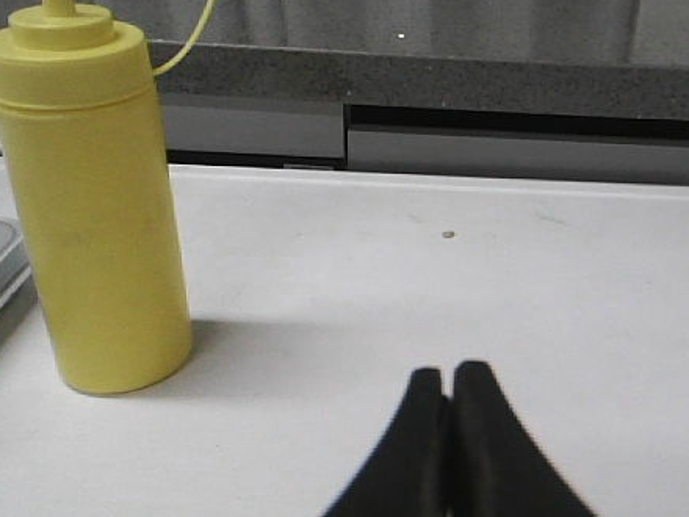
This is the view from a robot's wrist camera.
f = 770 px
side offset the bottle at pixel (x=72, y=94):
5.8 in to the left
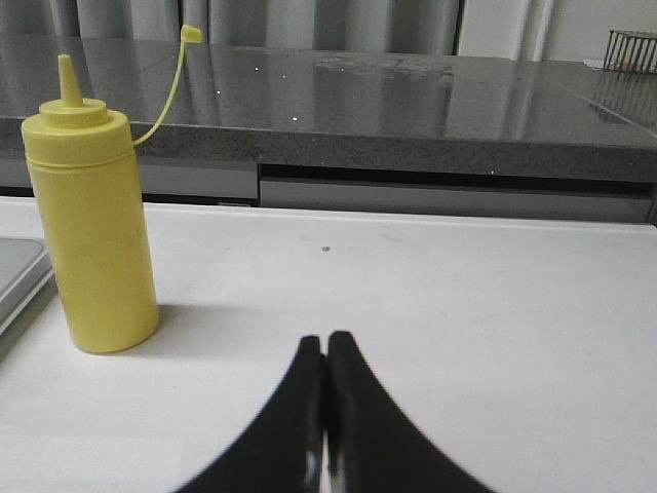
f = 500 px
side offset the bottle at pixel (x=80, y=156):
5.7 in to the left
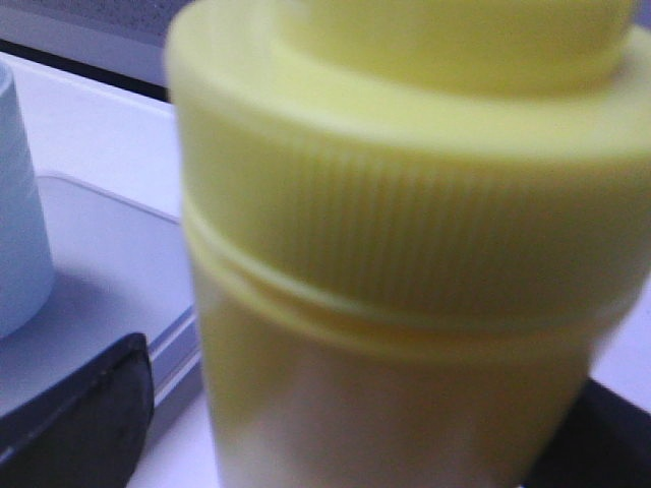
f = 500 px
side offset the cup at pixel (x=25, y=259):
4.0 in to the left
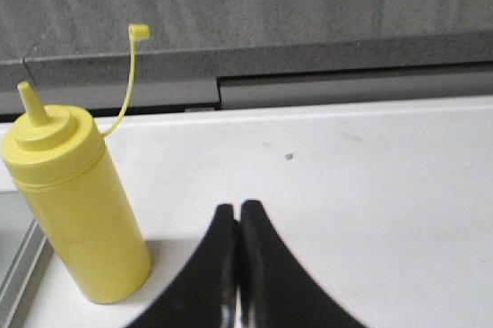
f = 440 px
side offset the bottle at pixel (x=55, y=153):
4.5 in to the left
